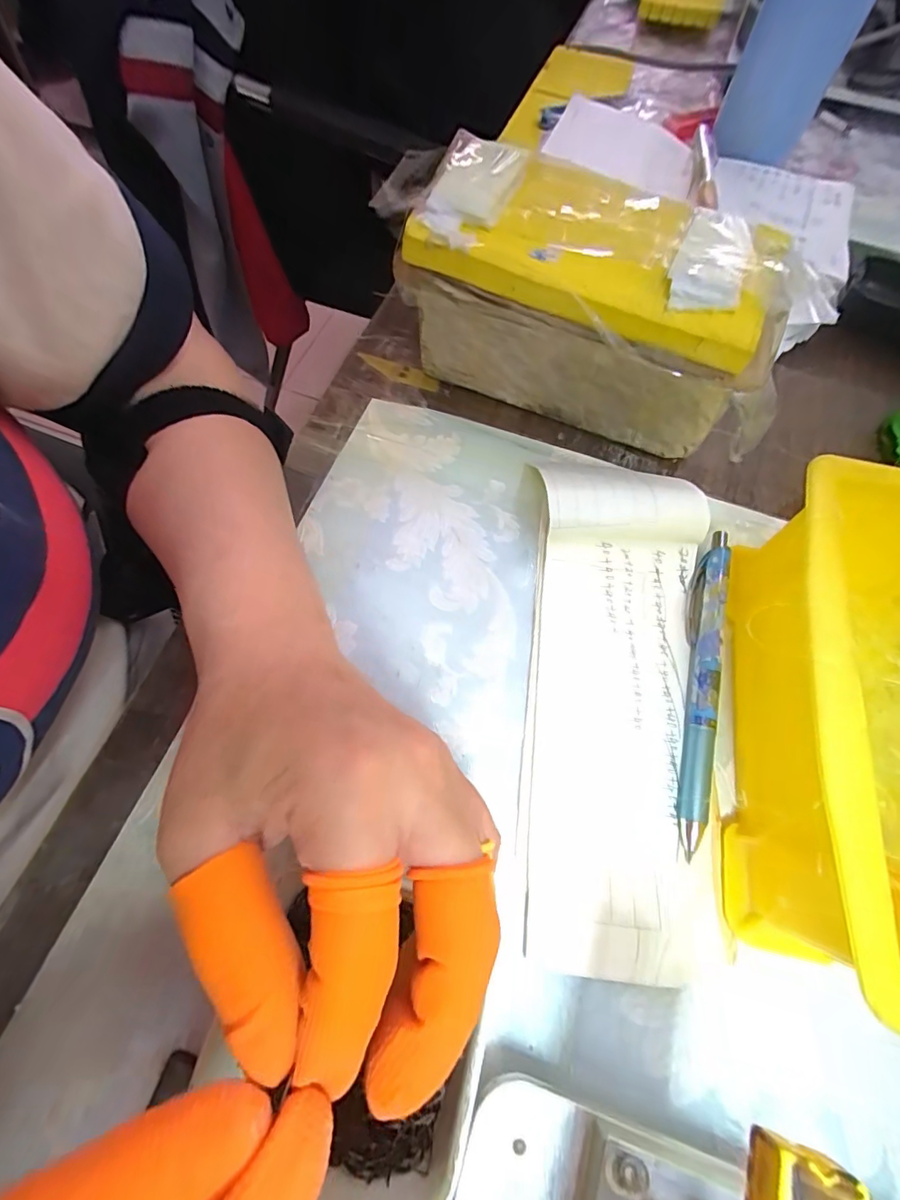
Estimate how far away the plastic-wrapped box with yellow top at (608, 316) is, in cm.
23.8
